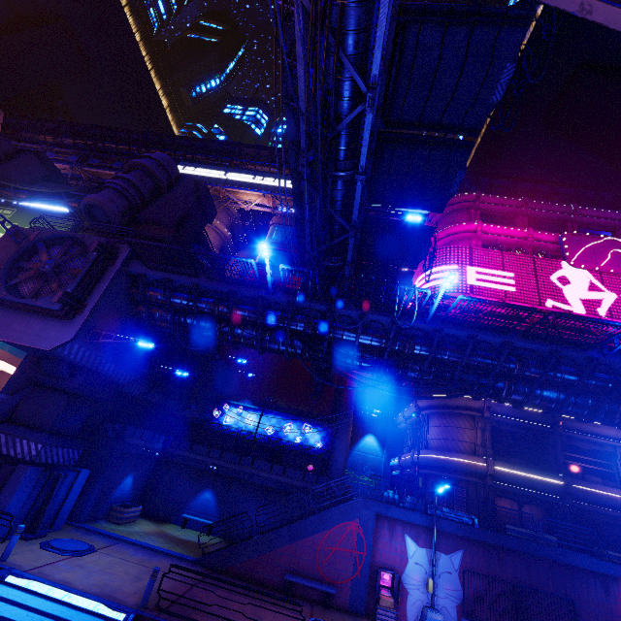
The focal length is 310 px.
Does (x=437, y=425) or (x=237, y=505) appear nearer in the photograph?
(x=237, y=505)

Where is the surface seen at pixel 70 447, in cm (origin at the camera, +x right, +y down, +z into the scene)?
(-1213, 693, 1568)

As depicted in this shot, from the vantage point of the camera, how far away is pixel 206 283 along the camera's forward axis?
51.0 ft

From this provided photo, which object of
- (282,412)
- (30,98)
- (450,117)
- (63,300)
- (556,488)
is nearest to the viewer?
(450,117)

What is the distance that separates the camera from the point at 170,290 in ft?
56.7

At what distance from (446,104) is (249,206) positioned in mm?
39279

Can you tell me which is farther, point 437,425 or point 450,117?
point 437,425

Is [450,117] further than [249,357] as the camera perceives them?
No

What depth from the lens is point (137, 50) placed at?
2844 inches

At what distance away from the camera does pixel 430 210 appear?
16891 mm

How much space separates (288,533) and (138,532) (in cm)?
911

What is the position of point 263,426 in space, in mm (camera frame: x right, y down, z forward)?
(-4668, 11501, 30797)

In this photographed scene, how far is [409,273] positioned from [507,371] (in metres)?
9.63

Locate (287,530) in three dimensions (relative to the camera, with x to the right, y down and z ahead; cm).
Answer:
(-118, 1137, 1606)

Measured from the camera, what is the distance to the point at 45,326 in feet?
46.1

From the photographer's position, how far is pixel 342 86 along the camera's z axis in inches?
330

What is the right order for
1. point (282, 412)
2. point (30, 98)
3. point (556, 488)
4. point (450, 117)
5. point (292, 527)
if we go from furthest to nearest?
point (30, 98), point (282, 412), point (556, 488), point (292, 527), point (450, 117)

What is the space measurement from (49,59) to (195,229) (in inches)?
2745

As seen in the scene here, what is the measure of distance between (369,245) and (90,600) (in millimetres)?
20383

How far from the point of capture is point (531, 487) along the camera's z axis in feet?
70.6

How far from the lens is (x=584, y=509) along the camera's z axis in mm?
21484

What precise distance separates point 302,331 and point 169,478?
1691 cm

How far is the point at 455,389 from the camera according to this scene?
51.0ft
